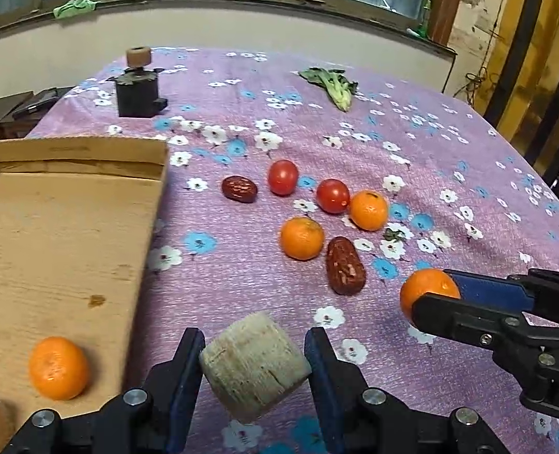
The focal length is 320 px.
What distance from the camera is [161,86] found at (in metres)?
0.46

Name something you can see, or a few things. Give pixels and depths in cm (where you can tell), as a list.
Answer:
- large red date [344, 265]: 21.0 cm
- cardboard box [11, 250]: 17.9 cm
- purple flowered cloth [424, 162]
- green leafy vegetable [335, 82]: 52.0 cm
- pale grey-white chunk [254, 372]: 9.1 cm

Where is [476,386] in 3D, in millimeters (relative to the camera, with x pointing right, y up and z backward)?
(146, -110, -178)

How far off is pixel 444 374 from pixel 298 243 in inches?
5.60

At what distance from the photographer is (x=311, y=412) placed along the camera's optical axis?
154 millimetres

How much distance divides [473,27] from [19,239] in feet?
5.96

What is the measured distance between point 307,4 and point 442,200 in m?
1.23

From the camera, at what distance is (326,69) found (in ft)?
2.17

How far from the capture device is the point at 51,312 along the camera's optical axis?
0.16 m

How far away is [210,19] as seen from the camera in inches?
43.92

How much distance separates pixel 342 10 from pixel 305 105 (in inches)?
43.99

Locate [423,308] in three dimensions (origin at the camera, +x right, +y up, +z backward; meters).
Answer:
(0.066, -0.035, -0.130)

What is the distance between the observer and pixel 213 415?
144 millimetres

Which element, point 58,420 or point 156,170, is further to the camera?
point 156,170

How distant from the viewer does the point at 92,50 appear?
1094 millimetres

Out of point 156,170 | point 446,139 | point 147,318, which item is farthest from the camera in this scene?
point 446,139

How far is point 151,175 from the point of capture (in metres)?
0.27

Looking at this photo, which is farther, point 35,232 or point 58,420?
point 35,232
